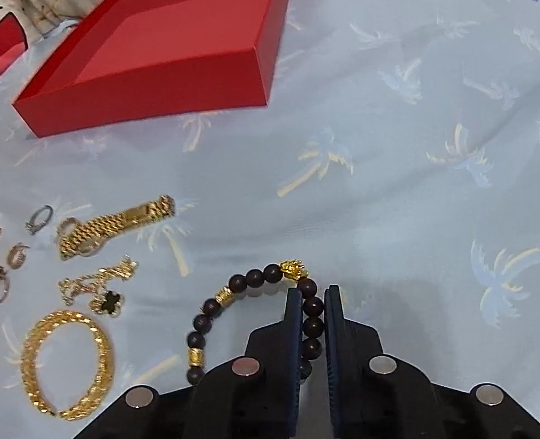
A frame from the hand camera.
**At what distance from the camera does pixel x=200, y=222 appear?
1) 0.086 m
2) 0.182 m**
2

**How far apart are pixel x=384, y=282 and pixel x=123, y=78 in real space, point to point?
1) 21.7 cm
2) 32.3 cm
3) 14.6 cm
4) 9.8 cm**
1

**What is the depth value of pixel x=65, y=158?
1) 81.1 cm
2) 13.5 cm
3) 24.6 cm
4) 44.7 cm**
3

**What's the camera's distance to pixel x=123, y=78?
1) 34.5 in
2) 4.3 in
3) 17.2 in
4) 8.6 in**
4

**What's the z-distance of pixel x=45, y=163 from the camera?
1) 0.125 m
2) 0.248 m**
2

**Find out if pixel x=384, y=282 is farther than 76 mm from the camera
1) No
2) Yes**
2

